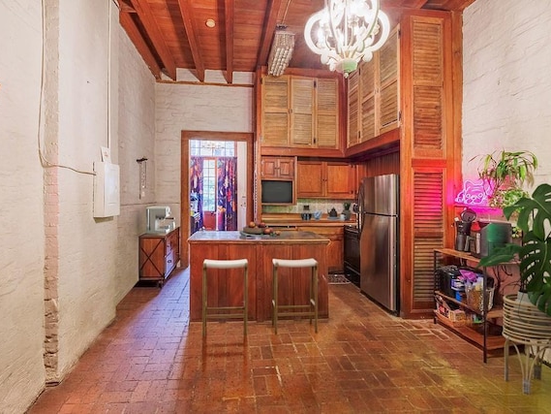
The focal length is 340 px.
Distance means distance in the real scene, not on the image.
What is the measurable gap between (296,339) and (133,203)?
3.04 meters

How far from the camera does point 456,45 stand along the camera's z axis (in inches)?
143

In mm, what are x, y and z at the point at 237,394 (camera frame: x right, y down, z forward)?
(-248, 1238, 2256)

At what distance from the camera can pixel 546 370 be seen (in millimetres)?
2551

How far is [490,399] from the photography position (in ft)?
7.06

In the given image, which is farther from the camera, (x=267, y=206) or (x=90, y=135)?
(x=267, y=206)

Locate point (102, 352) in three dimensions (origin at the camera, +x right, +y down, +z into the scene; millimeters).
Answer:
(-1444, 1213, 2889)

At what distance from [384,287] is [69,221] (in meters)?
3.21

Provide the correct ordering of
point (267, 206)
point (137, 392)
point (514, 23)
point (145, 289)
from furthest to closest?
1. point (267, 206)
2. point (145, 289)
3. point (514, 23)
4. point (137, 392)

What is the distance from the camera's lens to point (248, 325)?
3.53m

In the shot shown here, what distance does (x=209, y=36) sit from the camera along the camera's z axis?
4.83 metres

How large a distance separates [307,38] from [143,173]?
373cm

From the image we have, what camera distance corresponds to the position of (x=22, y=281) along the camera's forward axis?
214 cm

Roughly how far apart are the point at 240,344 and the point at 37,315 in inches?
60.7

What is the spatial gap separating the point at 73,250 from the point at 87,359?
893 millimetres

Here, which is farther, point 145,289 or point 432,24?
point 145,289

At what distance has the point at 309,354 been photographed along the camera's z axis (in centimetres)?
282

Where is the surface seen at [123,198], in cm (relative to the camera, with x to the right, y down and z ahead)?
(-193, -11, 440)

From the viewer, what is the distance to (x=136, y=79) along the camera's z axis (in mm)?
4962

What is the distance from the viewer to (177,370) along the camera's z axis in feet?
8.44

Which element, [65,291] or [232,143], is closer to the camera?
[65,291]

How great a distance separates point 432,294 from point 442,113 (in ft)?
6.49

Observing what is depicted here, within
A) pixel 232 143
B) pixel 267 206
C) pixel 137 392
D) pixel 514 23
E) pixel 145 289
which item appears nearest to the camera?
pixel 137 392
